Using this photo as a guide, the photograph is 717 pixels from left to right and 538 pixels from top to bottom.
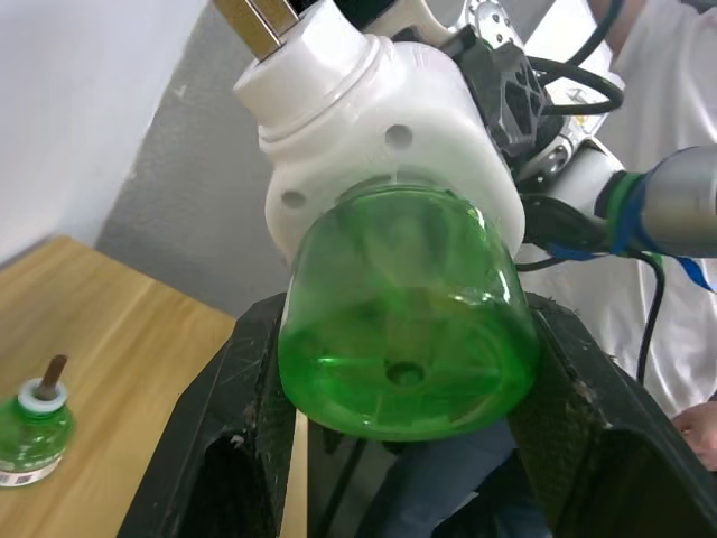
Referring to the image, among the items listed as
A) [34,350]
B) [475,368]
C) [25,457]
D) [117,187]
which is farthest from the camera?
[117,187]

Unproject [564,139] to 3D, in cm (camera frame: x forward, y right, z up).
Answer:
(25.5, 12.1, 7.4)

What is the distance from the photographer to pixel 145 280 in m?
0.470

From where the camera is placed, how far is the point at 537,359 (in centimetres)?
6.9

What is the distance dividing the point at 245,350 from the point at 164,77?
20.04 inches

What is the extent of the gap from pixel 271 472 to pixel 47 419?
0.229 m

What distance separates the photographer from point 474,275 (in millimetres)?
65

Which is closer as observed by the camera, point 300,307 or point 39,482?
point 300,307

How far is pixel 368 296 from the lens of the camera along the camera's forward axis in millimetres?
61

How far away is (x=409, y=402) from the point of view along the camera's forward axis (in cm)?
6.9

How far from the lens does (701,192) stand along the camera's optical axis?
8.65 inches

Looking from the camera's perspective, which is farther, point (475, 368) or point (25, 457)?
point (25, 457)

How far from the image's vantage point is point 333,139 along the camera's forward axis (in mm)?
84

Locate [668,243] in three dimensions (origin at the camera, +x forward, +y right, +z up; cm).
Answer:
(24.0, 17.2, 1.3)

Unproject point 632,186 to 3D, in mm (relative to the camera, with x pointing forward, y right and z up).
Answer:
(246, 156, 45)

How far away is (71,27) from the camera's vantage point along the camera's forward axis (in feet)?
0.920

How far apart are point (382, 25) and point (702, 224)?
0.192 metres

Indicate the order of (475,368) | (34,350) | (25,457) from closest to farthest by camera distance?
(475,368)
(25,457)
(34,350)

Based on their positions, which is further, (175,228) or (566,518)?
(175,228)

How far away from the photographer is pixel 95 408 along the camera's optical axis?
0.310 meters

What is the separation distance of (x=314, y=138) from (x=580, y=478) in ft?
0.232

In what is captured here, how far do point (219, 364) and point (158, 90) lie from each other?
0.512 m

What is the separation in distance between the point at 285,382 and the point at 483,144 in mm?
58
